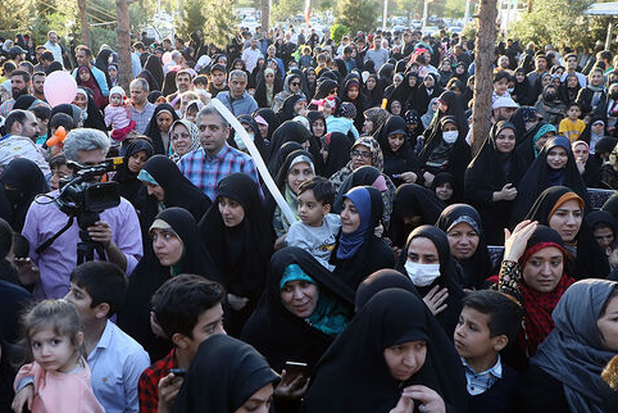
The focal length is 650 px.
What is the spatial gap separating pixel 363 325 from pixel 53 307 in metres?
1.16

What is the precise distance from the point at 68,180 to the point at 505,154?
4199 millimetres

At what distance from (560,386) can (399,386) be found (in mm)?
780

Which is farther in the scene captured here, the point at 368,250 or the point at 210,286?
the point at 368,250

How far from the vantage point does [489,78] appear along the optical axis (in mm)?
7224

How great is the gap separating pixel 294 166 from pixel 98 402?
2.78 metres

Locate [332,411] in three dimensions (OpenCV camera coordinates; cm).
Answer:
(8, 75, 241)

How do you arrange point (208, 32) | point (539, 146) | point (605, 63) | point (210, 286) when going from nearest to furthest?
point (210, 286) → point (539, 146) → point (605, 63) → point (208, 32)

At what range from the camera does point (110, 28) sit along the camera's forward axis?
900 inches

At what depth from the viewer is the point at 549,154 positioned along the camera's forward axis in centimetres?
549

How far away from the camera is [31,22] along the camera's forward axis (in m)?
22.9

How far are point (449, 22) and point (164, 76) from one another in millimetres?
51507

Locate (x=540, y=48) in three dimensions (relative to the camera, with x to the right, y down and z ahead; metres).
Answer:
(7.52, -5.19, 21.97)

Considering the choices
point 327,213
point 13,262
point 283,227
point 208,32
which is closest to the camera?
point 13,262

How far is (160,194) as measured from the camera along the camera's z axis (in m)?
4.41

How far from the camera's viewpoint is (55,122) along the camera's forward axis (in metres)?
5.85

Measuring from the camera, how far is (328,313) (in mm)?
3434

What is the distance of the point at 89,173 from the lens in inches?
122

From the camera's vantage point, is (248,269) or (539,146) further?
(539,146)

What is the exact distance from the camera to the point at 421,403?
2.41m

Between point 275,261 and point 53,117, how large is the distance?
380cm

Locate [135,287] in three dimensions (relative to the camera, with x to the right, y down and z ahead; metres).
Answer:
(-0.94, 0.44, 3.45)

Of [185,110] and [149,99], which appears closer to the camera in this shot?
[185,110]
